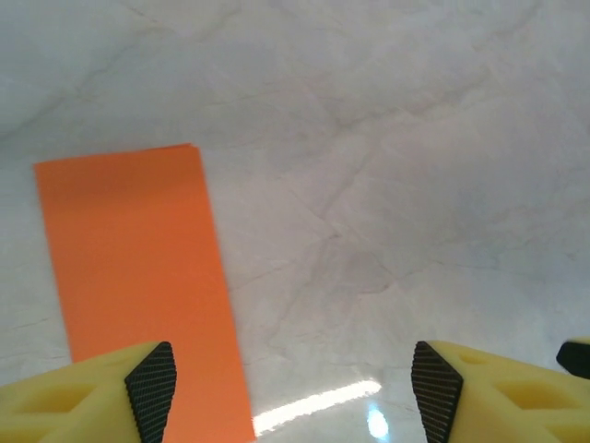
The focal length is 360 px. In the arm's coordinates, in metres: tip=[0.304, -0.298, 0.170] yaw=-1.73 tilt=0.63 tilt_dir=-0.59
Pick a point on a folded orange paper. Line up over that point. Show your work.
Folded orange paper: at (138, 268)
Where the gripper would land: (223, 301)
Error right in the image ≈ -0.053 m
Error up in the image ≈ 0.023 m
Image right, in the arm's axes = (cos(yaw), sin(yaw)) = (cos(-1.73), sin(-1.73)) = (-0.159, -0.987)
Image up, in the arm's axes = (-sin(yaw), cos(yaw)) = (0.987, -0.159)
Move = error right × image right + error up × image up = -0.053 × (-0.159, -0.987) + 0.023 × (0.987, -0.159) = (0.031, 0.049) m
Goal = tip + move = (0.304, -0.298) + (0.031, 0.049) = (0.335, -0.249) m
Distance to move = √(0.031² + 0.049²) = 0.058 m
Lined up before the move (within 0.02 m)? 0.058 ≥ 0.02, so no
